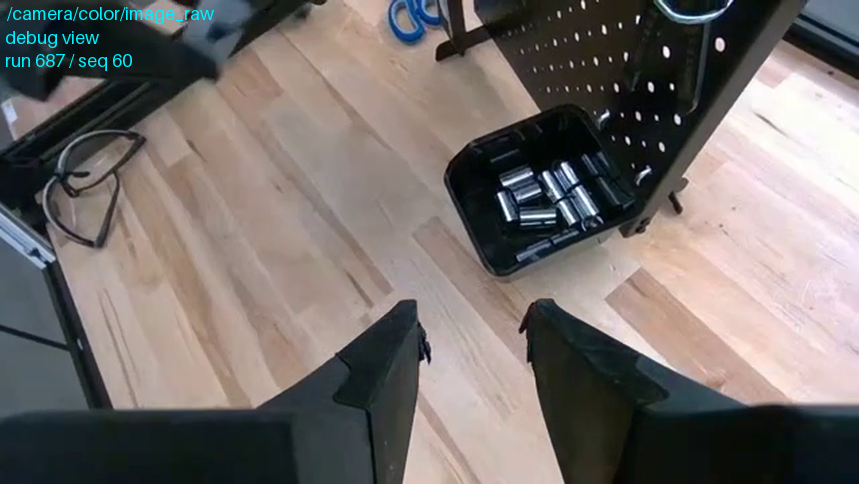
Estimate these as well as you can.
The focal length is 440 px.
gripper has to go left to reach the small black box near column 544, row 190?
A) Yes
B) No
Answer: B) No
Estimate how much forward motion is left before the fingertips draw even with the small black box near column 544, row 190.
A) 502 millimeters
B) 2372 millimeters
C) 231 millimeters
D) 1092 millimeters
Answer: C) 231 millimeters
